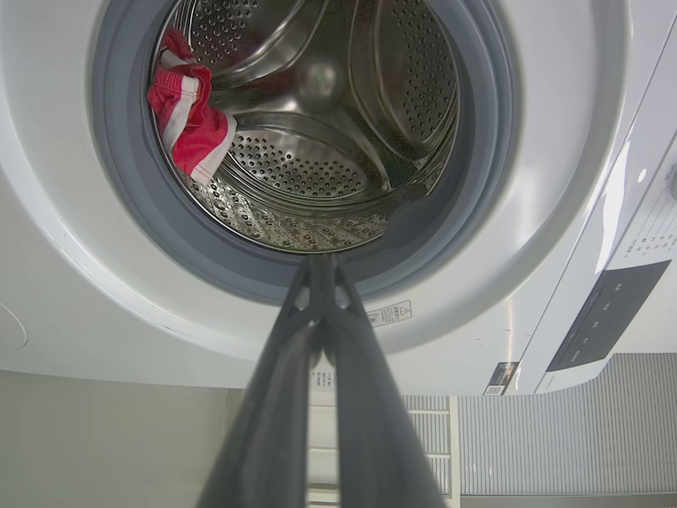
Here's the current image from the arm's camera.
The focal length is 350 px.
Which sits closer to the camera, the spot at pixel (x=529, y=75) or the spot at pixel (x=112, y=302), in this frame? Reply in plain English.
The spot at pixel (x=529, y=75) and the spot at pixel (x=112, y=302) differ in depth, and the closer of them is the spot at pixel (x=529, y=75).
Is it the case that the spot at pixel (x=134, y=487) lies farther from the camera than the spot at pixel (x=158, y=127)? Return a boolean.
True
Camera distance of the spot at pixel (x=226, y=336)? Reply in plain English.
The depth of the spot at pixel (x=226, y=336) is 16.2 inches.
